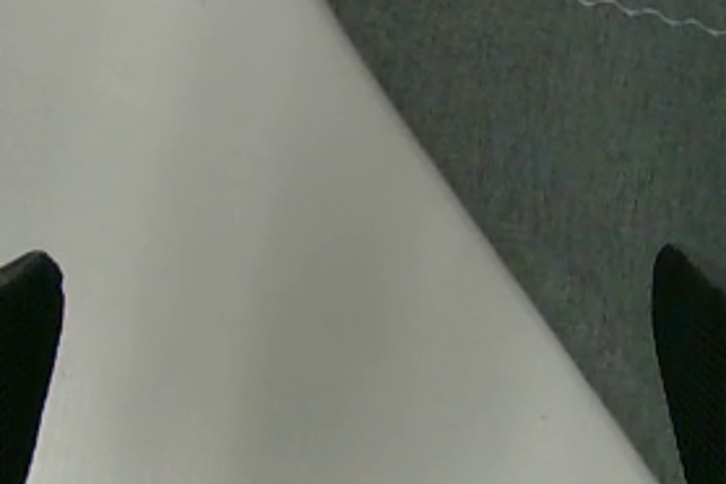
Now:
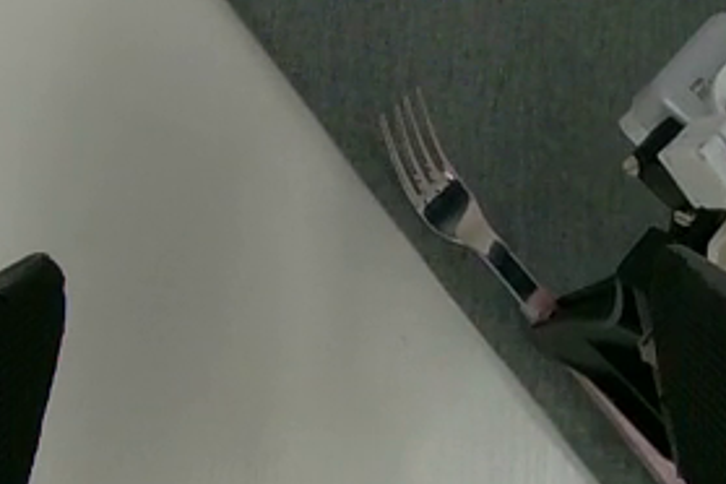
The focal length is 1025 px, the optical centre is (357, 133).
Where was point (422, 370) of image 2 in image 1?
[552, 457]
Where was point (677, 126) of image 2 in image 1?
moved
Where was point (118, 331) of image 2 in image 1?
[274, 402]
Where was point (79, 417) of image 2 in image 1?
[236, 477]
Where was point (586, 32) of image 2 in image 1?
out of view
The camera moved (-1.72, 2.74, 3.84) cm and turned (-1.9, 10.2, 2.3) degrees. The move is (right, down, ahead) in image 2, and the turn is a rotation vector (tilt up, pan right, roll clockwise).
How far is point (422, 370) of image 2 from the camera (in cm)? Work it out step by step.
In image 1: (552, 457)
Lens distortion: small
With the camera's turn undone = (552, 457) rotated by (1.9, -10.2, -2.3) degrees = (378, 410)
Disparity in x = 378 - 422 = -44 px
Pixels from centre = 378 - 357 = 21 px
Depth = (focal length * move right - pixels from centre * move ahead) / disparity = (1025 * (-1.72) - 21 * 3.84) / (-44) = (-1763 - 80.64) / (-44) = -1843.64 / (-44) = 41.9 cm
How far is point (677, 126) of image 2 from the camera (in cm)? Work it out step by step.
In image 1: it moved, so can't triangulate
Depth by eye ≈ 27.1 cm
